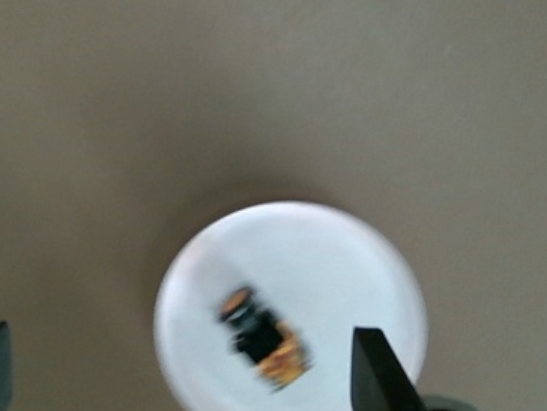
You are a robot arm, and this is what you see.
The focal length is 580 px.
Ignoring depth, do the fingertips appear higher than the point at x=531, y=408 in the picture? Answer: Yep
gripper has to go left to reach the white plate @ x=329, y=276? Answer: Nope
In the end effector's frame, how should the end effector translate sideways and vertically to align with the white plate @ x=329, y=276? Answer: Right: 8.6 cm; down: 7.0 cm
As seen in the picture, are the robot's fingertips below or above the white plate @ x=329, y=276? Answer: Below
